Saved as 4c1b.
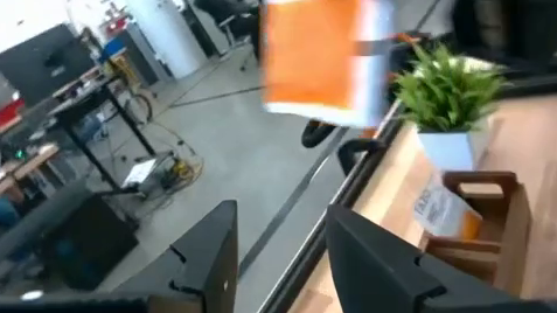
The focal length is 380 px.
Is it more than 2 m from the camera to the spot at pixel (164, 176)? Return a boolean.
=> True
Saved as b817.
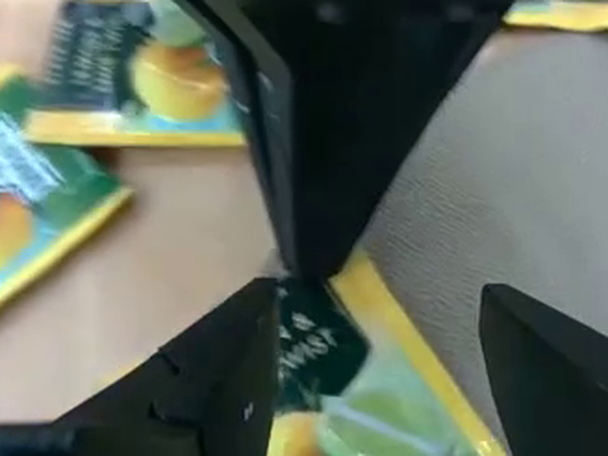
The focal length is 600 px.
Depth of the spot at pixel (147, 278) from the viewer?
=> 0.15 m
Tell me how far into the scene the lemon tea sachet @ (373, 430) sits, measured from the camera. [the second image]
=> 0.13 m
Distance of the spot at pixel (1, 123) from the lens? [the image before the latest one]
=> 3.45 m
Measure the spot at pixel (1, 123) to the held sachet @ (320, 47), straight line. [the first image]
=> 4.25 m
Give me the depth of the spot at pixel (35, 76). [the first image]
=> 2.57 m
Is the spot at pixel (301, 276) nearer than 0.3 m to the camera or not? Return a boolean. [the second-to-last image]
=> False
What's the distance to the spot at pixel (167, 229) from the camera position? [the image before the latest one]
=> 2.61 m
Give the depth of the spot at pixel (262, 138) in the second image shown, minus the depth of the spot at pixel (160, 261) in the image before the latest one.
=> 0.06 m
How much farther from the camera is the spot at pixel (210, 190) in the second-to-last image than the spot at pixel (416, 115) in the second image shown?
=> 2.68 m
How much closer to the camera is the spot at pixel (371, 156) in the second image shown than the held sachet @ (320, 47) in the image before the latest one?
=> 0.07 m
